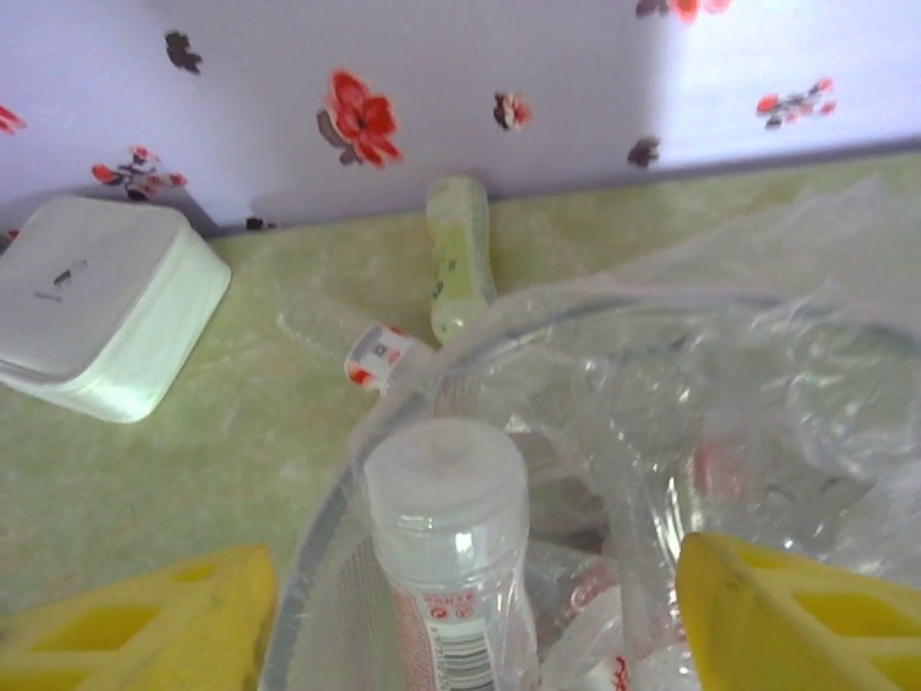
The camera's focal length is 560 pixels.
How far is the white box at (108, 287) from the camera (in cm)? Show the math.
Physical size ≈ 23.6 cm
Endpoints: (69, 406), (136, 205)
Size in the image = √((136 - 69)² + (406 - 205)²) = 212 px
Depth = focal length · physical size / size in the image = 560 · 23.6 / 212 = 62.3 cm
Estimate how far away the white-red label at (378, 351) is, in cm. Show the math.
Physical size ≈ 5.9 cm
Endpoints: (357, 385), (393, 329)
Size in the image = √((393 - 357)² + (385 - 329)²) = 67 px
Depth = focal length · physical size / size in the image = 560 · 5.9 / 67 = 49.3 cm
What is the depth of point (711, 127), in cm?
54.9
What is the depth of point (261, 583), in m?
0.09
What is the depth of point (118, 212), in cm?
64.5
